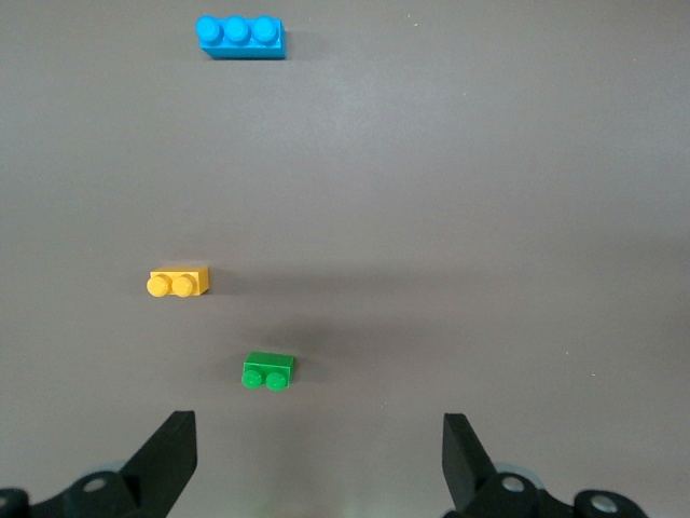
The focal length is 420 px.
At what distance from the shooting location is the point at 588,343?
1.936ft

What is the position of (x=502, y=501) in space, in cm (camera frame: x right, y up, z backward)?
(3.6, -5.6, -9.8)

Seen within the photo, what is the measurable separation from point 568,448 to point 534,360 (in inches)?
6.13

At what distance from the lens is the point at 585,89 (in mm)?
524

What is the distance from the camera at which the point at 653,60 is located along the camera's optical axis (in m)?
0.52

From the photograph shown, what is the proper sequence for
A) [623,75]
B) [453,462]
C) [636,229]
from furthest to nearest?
[636,229] → [623,75] → [453,462]

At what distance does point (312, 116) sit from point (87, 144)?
0.29 m

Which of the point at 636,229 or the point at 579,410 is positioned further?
the point at 579,410

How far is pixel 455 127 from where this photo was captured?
1.748 ft

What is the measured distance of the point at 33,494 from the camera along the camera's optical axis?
0.63 metres

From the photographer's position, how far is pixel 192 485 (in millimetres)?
633

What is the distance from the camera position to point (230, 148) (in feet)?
1.76

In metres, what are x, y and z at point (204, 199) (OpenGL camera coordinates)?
(-0.189, 0.085, -0.549)

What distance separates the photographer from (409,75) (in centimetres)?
51.9

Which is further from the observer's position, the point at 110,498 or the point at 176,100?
the point at 176,100

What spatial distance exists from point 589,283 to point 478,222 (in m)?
0.18

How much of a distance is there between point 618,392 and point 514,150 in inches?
15.15
